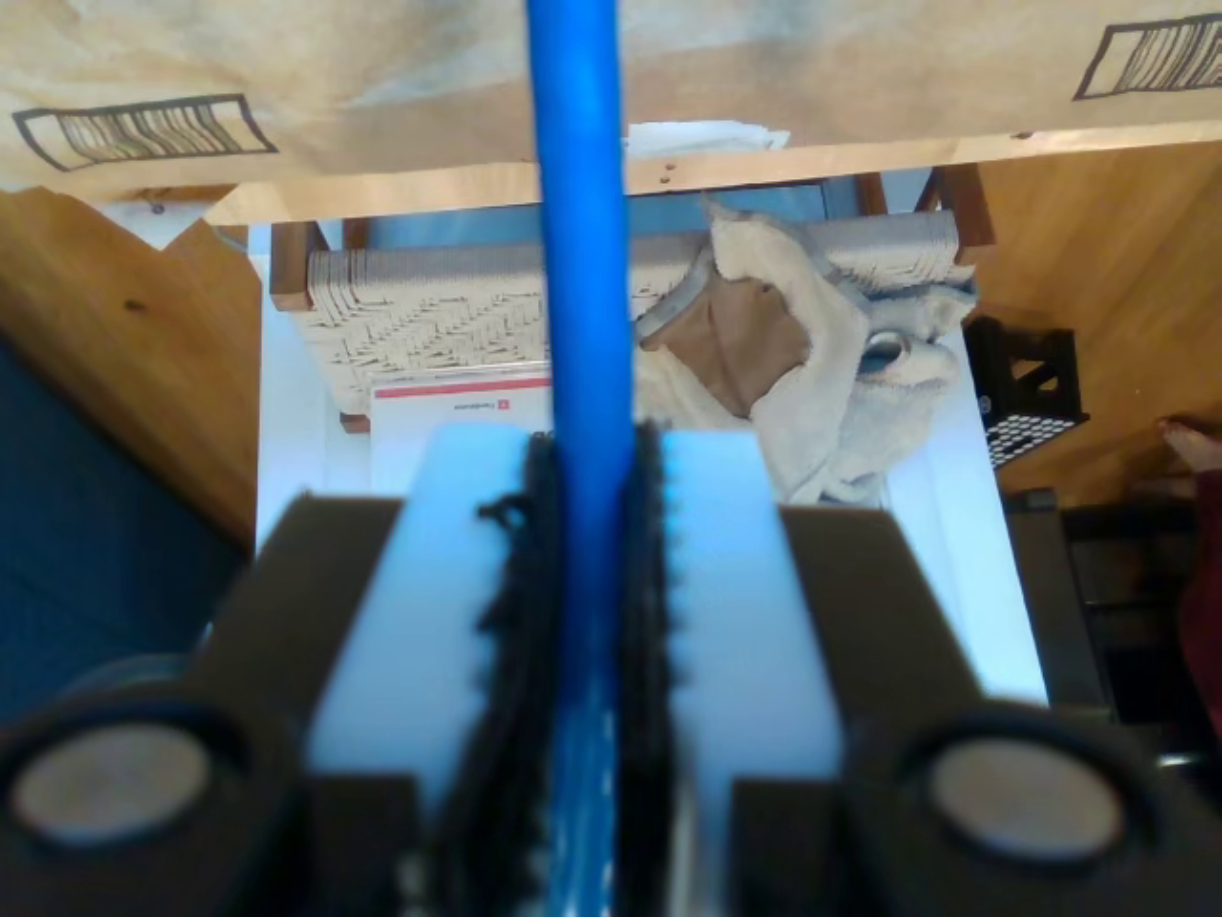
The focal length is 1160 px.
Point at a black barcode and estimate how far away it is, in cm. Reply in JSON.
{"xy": [205, 125], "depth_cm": 40.0}
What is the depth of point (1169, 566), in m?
3.563
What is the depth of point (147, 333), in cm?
224.4
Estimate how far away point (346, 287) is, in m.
1.396
